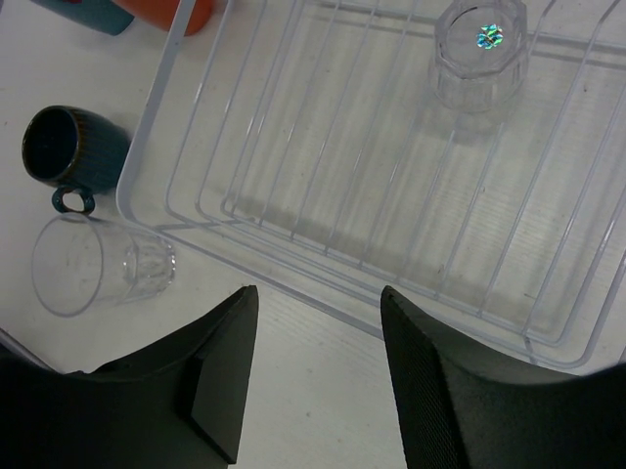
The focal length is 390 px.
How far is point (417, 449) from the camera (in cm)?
9.3
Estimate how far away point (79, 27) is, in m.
0.443
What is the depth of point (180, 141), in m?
0.381
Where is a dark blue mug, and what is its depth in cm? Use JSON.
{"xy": [90, 155], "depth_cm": 35.6}
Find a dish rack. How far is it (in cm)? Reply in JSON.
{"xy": [316, 170], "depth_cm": 32.7}
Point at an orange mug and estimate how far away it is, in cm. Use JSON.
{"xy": [201, 15], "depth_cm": 36.3}
